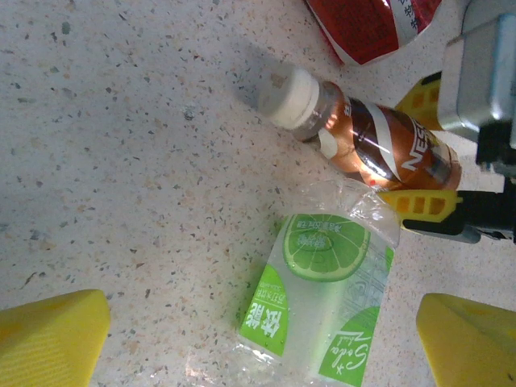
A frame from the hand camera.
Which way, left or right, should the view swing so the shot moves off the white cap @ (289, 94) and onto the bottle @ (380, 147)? Right.
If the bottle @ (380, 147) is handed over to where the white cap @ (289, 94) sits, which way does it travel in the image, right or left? Left.
